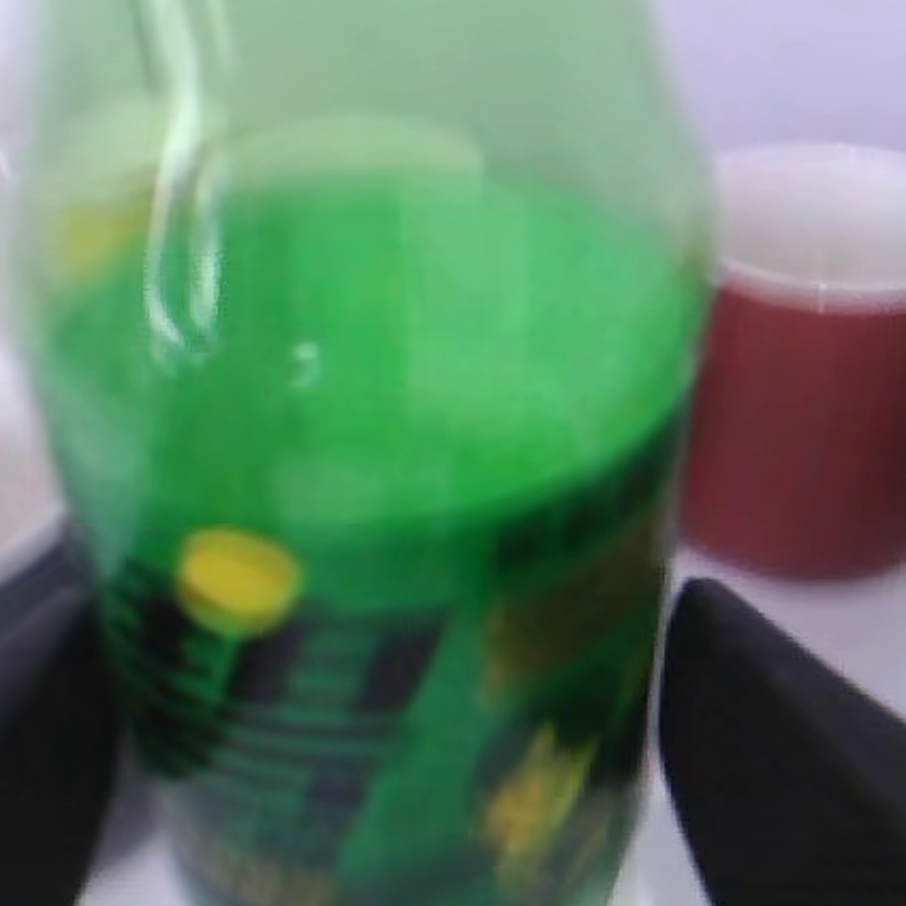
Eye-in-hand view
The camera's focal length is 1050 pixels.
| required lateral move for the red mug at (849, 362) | right |
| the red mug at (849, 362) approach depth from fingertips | 7.8 centimeters |
